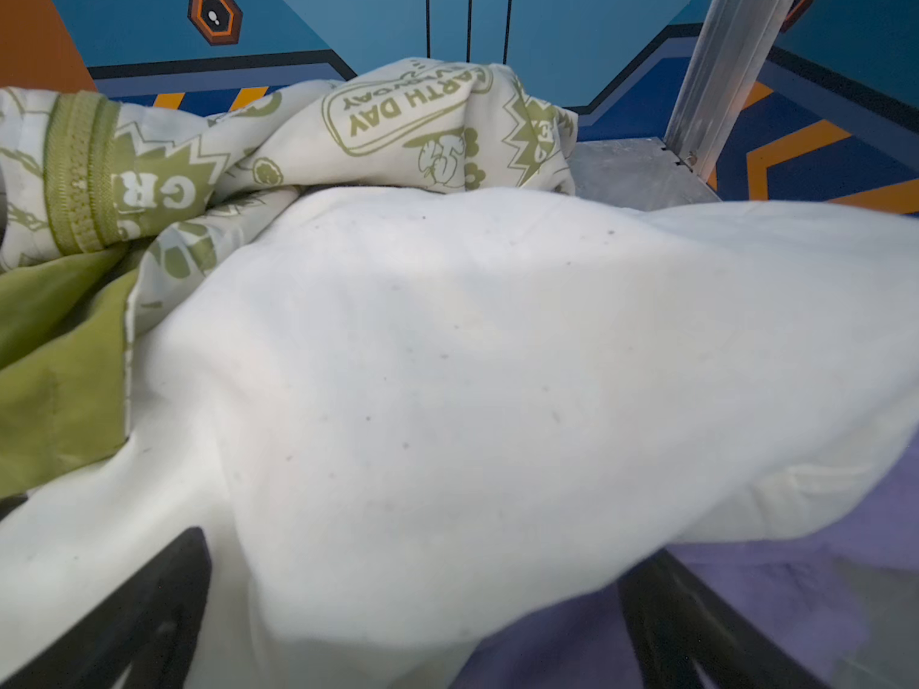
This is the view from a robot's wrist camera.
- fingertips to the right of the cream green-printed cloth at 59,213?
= yes
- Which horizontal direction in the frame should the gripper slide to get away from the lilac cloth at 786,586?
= left
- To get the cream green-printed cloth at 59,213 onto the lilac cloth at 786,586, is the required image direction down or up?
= down
